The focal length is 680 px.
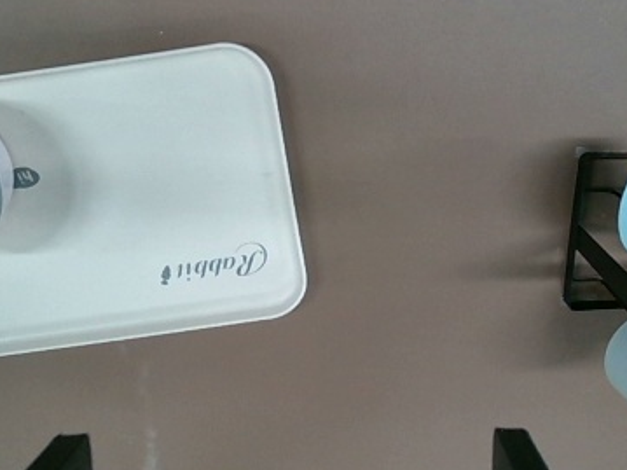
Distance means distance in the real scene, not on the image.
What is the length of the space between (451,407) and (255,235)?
0.233 metres

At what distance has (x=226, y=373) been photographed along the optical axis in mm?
581

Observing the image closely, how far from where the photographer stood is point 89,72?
0.483 metres

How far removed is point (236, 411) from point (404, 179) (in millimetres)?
249

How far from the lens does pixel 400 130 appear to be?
1.648ft

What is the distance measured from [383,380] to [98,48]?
1.147 ft

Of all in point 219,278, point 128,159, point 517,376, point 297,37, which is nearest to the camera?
point 297,37

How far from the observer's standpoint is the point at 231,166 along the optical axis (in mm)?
510

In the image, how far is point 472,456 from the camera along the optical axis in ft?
2.025

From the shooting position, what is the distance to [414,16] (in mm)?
470

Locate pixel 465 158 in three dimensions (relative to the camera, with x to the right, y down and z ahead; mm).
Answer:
(116, -59, 511)

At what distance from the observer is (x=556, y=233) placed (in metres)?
0.536

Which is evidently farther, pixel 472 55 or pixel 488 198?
pixel 488 198

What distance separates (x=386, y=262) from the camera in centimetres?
54.4

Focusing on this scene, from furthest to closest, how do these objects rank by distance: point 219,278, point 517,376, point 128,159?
point 517,376, point 219,278, point 128,159

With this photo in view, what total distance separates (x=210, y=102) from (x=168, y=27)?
2.36 inches

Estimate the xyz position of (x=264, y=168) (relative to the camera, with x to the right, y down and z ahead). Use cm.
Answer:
(-3.7, -5.0, 51.0)

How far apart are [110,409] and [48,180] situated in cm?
20.7

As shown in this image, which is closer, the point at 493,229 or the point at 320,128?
the point at 320,128

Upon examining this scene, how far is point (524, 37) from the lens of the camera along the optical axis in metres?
0.477

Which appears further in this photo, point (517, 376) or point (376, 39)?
point (517, 376)

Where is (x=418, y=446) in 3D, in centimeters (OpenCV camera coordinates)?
(9.4, 18.7, 61.2)

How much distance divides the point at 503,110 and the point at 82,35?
0.310 m
